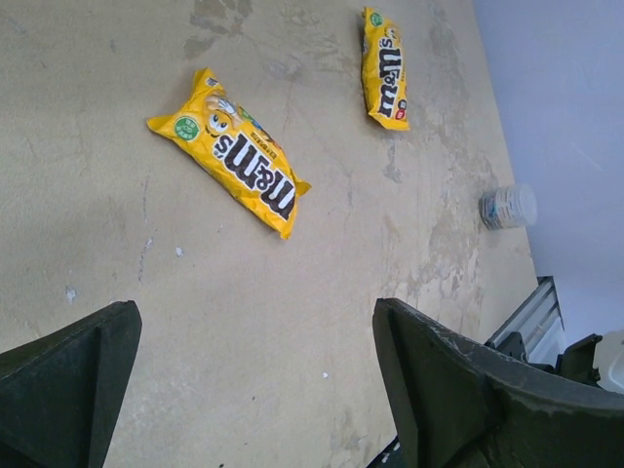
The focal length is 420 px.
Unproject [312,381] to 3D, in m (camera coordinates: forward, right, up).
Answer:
(0.339, 0.000, -0.120)

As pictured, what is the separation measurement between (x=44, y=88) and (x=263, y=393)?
24.3cm

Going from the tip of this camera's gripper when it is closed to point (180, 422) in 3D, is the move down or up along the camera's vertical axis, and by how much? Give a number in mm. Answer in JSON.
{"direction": "down", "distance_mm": 92}

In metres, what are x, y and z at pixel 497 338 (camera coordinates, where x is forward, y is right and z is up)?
(0.584, 0.250, -0.142)

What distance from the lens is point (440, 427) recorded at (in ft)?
0.324

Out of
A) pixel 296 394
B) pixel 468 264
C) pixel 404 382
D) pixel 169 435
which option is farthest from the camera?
pixel 468 264

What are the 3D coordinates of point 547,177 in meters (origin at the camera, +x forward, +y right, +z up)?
(0.716, 0.384, 0.092)

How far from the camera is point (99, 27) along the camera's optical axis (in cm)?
25.0

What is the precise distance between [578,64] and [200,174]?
629mm

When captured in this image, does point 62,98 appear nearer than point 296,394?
Yes

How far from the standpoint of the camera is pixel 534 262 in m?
0.762

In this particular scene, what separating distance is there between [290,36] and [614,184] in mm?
563

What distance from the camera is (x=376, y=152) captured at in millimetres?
445

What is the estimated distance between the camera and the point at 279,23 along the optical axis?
367 mm

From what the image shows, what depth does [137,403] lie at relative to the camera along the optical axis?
0.779ft

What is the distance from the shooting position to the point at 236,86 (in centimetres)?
32.2

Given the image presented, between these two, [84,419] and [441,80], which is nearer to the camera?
[84,419]

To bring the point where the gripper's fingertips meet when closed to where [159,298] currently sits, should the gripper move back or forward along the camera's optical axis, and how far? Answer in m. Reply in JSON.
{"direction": "forward", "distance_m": 0.108}

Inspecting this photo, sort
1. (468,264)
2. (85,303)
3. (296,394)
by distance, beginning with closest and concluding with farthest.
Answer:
(85,303) < (296,394) < (468,264)

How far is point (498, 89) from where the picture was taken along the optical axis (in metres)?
0.724

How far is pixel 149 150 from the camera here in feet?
0.865

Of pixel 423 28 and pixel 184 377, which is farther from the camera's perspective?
pixel 423 28

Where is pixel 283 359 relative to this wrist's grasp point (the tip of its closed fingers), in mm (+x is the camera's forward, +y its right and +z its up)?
(173, -3, -70)

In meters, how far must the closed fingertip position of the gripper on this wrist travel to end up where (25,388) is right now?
0.078

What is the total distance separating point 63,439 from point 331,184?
31.8 cm

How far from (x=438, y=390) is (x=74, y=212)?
21.2 centimetres

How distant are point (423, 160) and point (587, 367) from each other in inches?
10.99
